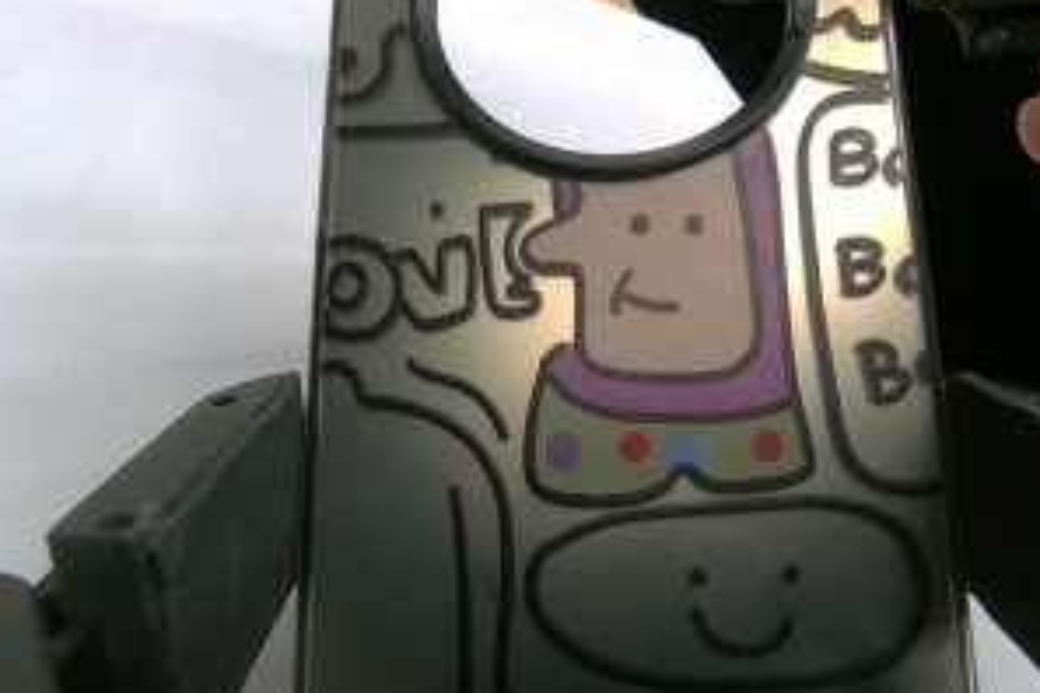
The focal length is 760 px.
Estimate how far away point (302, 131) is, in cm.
20.4
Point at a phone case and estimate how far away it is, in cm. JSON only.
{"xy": [635, 603], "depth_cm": 8.5}
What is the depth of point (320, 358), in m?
0.091
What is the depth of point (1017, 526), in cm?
8.2
